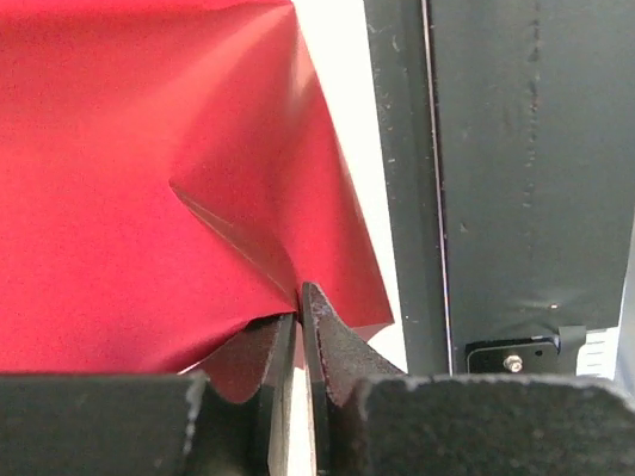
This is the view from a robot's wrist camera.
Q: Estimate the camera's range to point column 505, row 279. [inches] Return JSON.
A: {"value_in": 14.0}
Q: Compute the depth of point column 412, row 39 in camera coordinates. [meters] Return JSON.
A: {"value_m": 0.285}
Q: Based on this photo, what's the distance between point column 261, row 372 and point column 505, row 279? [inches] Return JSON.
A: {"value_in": 12.4}
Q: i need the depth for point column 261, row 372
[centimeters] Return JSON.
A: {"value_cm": 7.7}
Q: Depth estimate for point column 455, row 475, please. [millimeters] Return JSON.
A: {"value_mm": 30}
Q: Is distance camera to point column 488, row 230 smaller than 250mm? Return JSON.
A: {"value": false}
